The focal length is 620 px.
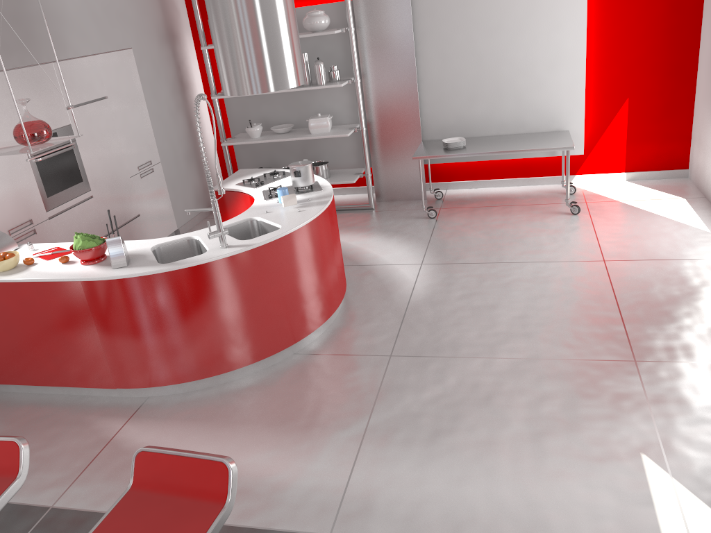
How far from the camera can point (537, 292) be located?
466 centimetres

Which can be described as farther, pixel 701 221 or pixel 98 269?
pixel 701 221

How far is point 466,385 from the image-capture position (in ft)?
12.1

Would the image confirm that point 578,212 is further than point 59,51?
Yes

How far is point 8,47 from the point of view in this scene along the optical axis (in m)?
4.68

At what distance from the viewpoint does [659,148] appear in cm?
663

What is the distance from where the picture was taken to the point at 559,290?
4.65 meters

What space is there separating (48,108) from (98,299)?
7.39ft

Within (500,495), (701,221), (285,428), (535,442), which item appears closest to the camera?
(500,495)

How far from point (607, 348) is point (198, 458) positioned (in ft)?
9.09

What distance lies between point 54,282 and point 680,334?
12.8 ft

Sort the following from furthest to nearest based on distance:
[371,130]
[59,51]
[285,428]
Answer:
[371,130] > [59,51] > [285,428]

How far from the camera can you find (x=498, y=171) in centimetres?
714

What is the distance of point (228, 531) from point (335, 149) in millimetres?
5038

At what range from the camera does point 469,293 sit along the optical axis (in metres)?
4.79

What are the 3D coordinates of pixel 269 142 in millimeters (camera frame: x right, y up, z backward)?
(-1028, 1475, -7326)

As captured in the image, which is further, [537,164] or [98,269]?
[537,164]

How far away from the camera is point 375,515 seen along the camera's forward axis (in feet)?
9.32

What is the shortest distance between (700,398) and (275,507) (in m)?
2.31

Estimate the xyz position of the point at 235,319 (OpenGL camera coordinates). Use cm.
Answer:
(-76, -33, -388)

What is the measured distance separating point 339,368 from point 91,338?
1.57 m

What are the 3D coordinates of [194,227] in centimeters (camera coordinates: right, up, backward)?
(-189, 46, -722)

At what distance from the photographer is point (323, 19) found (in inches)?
245
